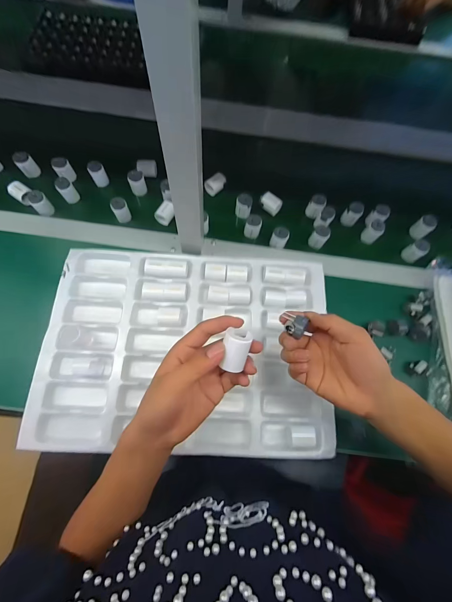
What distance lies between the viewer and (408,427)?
288 mm

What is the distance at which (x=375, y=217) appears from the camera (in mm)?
525

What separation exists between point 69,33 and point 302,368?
0.956 metres

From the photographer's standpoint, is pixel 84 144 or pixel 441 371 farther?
pixel 84 144

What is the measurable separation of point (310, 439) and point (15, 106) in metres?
0.975

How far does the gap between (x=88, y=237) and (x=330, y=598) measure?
55.1cm

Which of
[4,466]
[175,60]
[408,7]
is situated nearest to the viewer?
[175,60]

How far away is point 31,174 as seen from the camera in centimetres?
54.5

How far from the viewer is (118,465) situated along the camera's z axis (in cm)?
29.9

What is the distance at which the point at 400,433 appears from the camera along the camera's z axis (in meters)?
0.292

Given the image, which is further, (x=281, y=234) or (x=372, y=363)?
(x=281, y=234)

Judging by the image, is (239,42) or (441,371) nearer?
(441,371)

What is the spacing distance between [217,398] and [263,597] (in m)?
0.156

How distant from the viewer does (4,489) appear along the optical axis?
1.400ft

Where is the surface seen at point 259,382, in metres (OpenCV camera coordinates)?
(0.054, 0.130, 0.426)

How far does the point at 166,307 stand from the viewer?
1.462ft

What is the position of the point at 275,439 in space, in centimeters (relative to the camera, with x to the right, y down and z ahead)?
(7.7, 21.3, 41.0)

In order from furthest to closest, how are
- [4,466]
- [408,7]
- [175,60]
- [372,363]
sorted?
[408,7]
[4,466]
[372,363]
[175,60]

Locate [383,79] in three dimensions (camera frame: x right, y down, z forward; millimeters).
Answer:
(656, -924, 1115)

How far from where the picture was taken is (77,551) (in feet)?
1.019

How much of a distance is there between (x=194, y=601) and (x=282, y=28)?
1.139m

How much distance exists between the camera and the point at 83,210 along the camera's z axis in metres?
0.622

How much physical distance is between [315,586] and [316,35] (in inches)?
43.65
